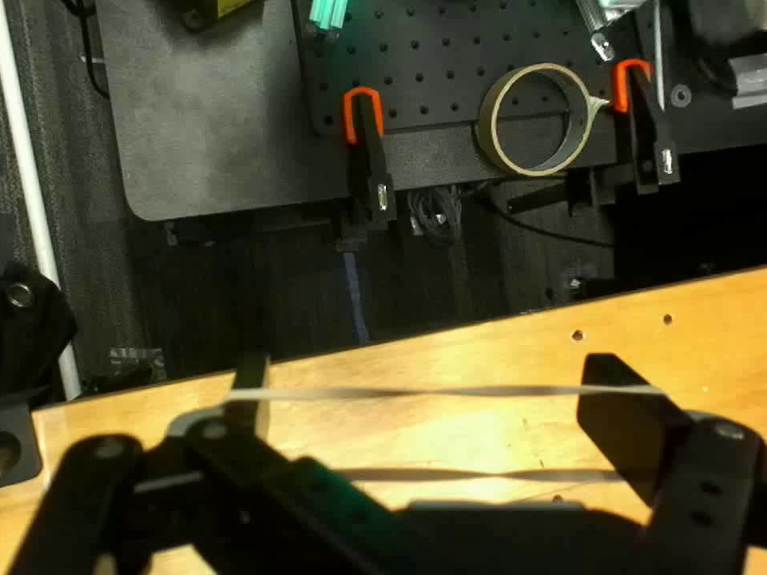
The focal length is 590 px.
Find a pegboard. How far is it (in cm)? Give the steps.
Pixel: (431, 69)
Edges: (302, 70), (593, 48)
Size in pixels = √((593 − 302)² + (70 − 48)²) = 292 px
Physical size ≈ 26.0 cm
Distance = focal length × physical size / size in pixels = 590 × 26.0 / 292 = 52.5 cm
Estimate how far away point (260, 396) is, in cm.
13.2
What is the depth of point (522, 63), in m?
0.508
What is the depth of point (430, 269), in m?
1.286
